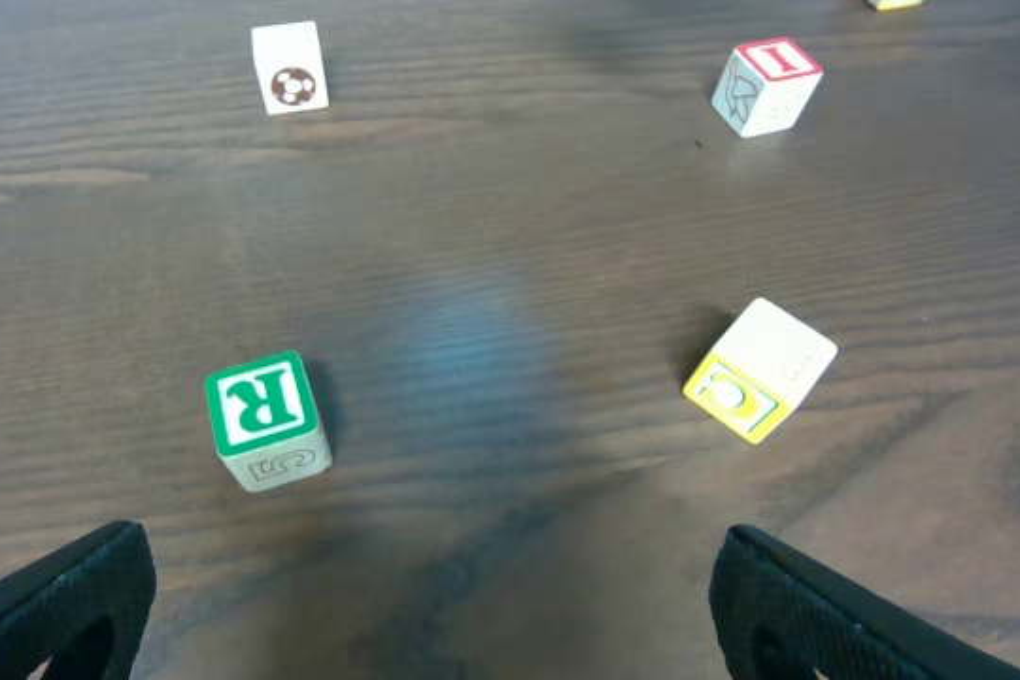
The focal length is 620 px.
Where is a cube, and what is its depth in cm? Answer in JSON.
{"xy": [773, 74], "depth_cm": 27.0}
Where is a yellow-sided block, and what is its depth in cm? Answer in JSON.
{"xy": [745, 405], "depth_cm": 19.8}
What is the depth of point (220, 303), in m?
0.242
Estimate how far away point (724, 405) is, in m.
0.206
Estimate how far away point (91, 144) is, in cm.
29.4
